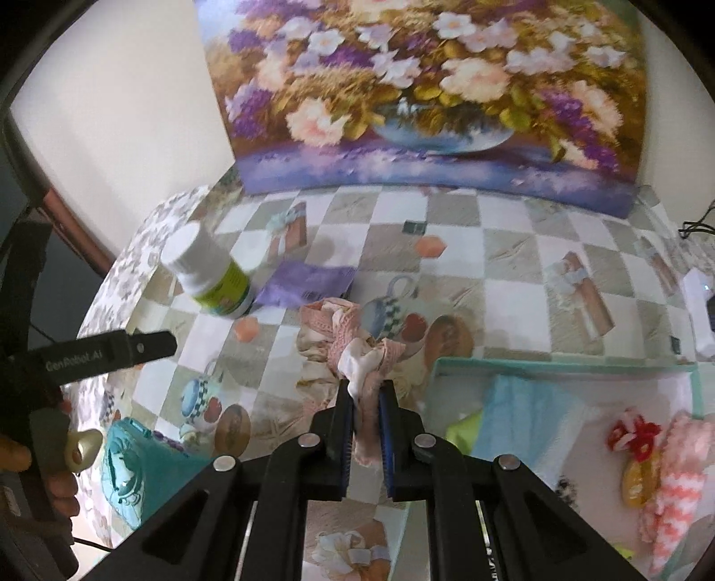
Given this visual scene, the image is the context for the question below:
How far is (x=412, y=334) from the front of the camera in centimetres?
22.6

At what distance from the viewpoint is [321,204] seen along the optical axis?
0.341 meters

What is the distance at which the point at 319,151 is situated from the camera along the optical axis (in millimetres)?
320

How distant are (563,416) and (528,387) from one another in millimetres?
33

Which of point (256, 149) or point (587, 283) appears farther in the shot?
point (256, 149)

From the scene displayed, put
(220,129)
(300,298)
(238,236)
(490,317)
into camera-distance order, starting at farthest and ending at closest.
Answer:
1. (220,129)
2. (238,236)
3. (300,298)
4. (490,317)

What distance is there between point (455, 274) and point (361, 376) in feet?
0.564

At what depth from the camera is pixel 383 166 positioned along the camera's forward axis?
0.319m

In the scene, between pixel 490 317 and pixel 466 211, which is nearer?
pixel 490 317

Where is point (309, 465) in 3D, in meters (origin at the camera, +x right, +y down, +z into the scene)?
(-0.015, 0.043, 0.069)

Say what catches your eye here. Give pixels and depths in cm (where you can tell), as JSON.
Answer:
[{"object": "box", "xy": [561, 368], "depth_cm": 15.9}, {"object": "pink cloth", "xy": [344, 339]}]

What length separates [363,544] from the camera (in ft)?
0.492

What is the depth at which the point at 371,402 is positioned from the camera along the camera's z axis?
106mm

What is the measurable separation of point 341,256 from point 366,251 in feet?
0.090

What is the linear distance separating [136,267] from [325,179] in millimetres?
409

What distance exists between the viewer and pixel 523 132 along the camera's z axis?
0.746 feet

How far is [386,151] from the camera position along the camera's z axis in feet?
0.990

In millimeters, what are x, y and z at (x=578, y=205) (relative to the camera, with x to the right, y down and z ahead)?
(288, -147, 261)
